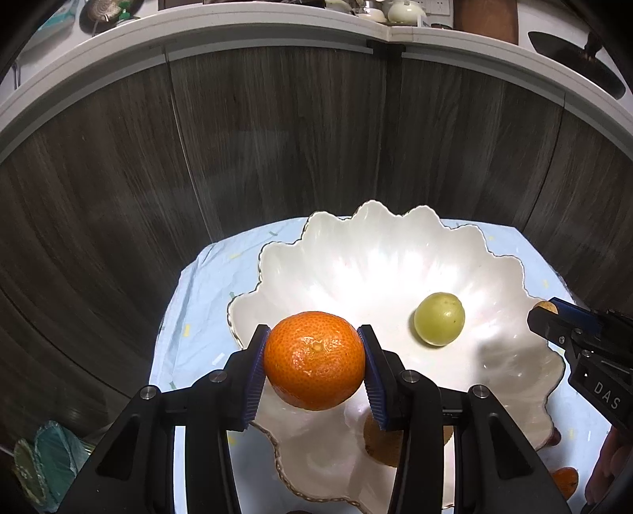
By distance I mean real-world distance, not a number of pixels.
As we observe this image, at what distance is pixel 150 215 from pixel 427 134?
534 millimetres

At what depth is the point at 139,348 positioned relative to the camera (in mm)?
386

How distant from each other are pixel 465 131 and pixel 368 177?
276mm

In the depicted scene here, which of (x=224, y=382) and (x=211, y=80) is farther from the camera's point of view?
(x=211, y=80)

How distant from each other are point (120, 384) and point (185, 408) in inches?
22.04

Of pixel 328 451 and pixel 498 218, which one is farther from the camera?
pixel 498 218

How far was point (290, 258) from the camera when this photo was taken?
214 mm

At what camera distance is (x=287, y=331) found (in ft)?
0.310

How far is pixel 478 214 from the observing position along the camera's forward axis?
41.5 cm

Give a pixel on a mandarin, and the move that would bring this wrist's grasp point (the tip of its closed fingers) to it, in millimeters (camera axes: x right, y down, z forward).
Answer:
(314, 360), offset (1, -2, -47)

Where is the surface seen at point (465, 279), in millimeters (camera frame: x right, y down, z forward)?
(169, 12, 233)

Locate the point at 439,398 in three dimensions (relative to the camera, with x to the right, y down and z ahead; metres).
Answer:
(0.040, 0.041, 0.061)

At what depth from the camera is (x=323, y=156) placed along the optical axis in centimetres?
44.4

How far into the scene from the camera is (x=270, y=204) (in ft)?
1.417

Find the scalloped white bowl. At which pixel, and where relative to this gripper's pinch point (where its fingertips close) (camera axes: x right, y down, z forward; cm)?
(368, 253), offset (5.8, -5.1, 12.1)

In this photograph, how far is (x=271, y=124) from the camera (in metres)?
0.335

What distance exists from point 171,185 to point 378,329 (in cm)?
32.3

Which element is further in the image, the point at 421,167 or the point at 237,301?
the point at 421,167

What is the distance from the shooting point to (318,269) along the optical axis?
0.231 metres
